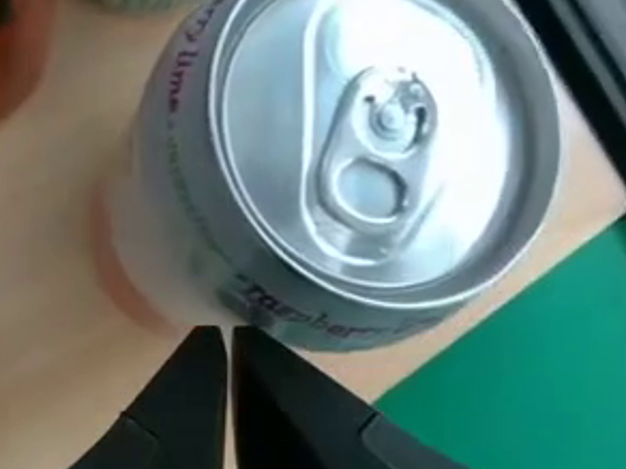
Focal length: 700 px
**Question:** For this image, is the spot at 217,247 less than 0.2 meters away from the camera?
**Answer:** yes

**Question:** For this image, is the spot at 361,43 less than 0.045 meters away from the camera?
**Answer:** no

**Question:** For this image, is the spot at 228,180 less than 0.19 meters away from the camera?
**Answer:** yes

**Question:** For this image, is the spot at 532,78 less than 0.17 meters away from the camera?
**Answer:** yes

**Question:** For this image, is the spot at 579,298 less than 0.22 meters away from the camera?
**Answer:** no

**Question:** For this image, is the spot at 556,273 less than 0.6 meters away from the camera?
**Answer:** yes

